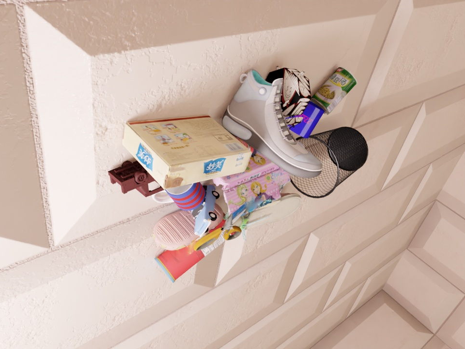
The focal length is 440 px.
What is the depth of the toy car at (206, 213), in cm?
107.2
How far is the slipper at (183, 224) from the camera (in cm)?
111.9
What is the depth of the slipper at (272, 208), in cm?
135.2
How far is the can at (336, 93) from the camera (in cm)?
121.4
